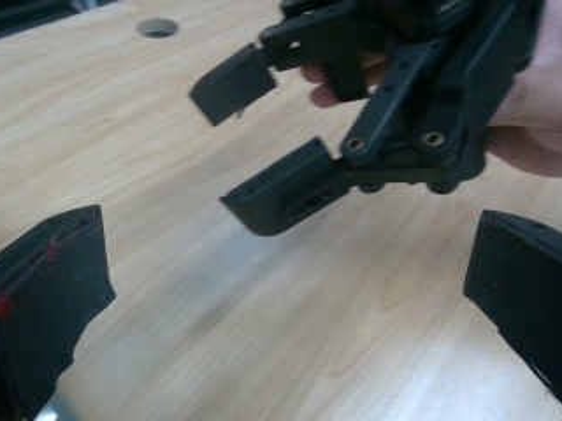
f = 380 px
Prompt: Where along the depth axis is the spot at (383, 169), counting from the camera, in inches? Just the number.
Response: 5.0

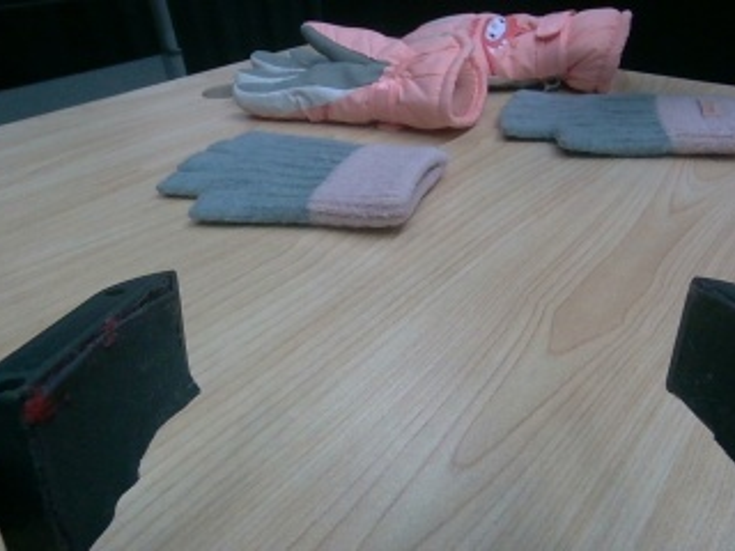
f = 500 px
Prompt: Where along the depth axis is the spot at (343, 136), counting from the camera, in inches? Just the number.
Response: 13.8

